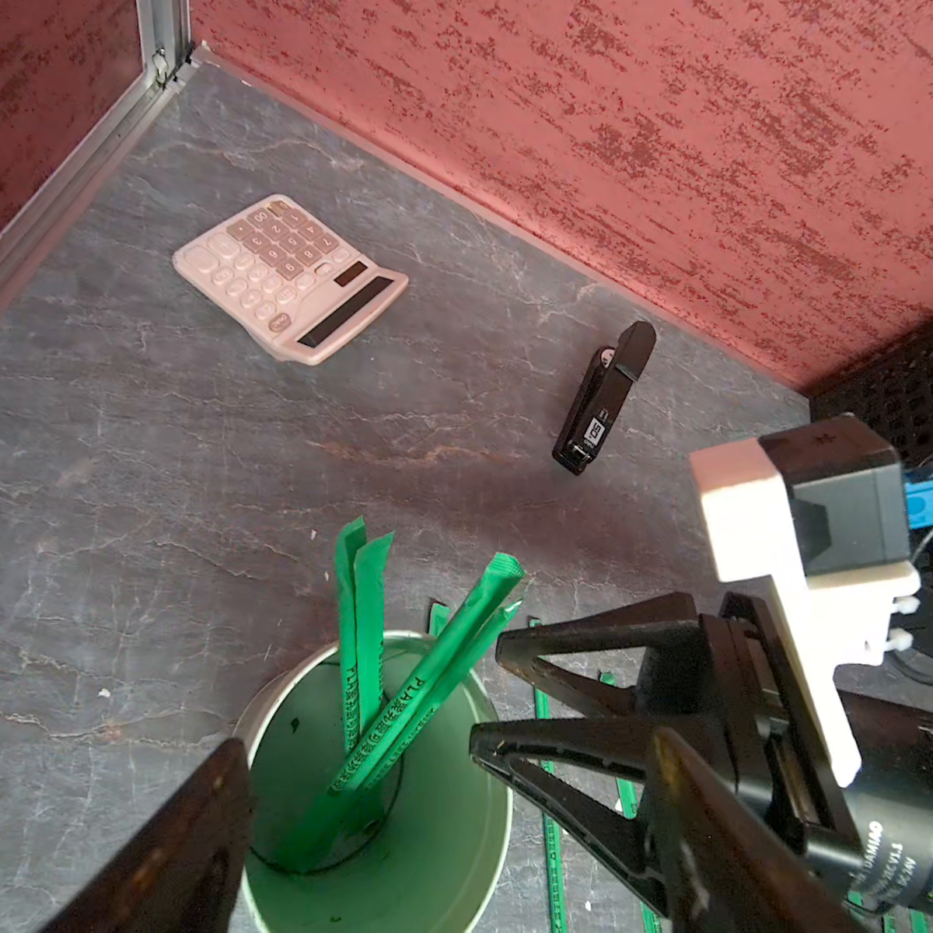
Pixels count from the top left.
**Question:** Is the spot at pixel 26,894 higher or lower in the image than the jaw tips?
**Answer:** The spot at pixel 26,894 is lower in the image.

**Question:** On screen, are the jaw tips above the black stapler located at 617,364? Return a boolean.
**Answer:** False.

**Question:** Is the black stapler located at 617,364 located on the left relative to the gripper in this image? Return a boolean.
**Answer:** False

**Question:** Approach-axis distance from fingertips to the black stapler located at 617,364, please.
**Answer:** I'd say 16 inches.

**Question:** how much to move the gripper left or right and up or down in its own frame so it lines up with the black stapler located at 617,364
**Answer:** It's 6 inches right and 2 inches down in the gripper's frame.

